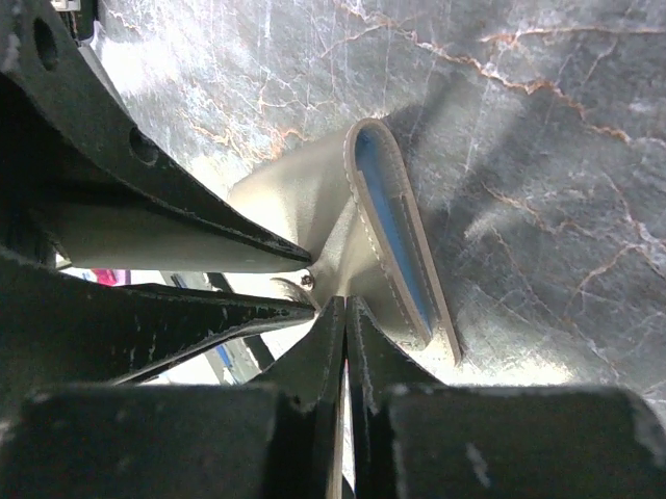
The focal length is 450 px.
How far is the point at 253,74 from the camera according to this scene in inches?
7.24

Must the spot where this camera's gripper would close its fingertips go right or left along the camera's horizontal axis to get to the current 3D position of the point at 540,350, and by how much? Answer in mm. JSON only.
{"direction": "right", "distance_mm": 49}

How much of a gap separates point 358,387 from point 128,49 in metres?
0.312

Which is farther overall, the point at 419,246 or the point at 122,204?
the point at 419,246

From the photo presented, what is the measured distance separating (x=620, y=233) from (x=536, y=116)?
0.097ft

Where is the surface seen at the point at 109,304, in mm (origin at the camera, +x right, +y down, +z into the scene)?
(-41, 10, 84)

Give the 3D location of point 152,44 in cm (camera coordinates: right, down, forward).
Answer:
(-10.5, -12.0, 26.5)

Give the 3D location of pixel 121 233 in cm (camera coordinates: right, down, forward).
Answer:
(-5.3, -0.4, 11.4)

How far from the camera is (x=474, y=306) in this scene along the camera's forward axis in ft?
0.421

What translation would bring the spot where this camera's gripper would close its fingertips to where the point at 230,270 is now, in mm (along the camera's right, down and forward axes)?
(-40, -10, 8)

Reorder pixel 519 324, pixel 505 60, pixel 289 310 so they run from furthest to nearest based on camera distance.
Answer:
pixel 289 310 → pixel 519 324 → pixel 505 60

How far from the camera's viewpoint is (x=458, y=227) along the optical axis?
0.123 metres

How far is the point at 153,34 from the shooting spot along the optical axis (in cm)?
25.7

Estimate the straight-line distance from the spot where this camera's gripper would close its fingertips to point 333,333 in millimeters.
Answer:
45

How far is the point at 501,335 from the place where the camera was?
0.124 metres

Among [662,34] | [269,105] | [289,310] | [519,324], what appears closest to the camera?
[662,34]

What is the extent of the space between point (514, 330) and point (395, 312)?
3.4cm

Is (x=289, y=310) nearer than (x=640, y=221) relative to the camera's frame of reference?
No

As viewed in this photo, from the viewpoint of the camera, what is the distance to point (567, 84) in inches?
3.41

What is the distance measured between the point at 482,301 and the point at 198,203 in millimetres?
82

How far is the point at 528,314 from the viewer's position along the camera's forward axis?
114 mm

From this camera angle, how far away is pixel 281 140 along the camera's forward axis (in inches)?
7.24

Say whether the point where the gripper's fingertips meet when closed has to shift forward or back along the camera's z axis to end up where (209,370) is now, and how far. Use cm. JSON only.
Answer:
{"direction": "forward", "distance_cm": 28.2}

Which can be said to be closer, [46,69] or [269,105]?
[46,69]

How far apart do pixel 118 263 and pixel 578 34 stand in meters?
0.133

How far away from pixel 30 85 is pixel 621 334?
118 mm

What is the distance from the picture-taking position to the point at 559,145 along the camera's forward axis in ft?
0.302
